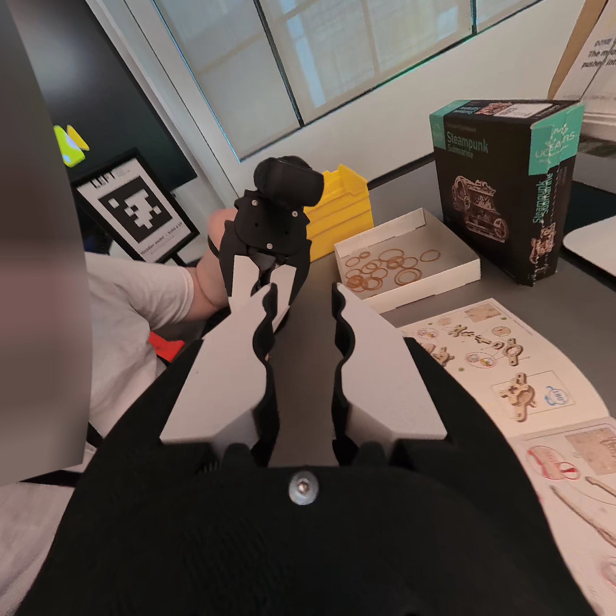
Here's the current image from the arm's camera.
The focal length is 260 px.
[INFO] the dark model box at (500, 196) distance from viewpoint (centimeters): 27
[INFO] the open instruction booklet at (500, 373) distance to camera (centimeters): 23
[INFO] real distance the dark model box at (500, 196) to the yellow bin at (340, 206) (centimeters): 26
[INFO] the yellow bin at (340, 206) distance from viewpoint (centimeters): 48
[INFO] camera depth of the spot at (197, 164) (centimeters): 242
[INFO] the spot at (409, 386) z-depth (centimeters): 8
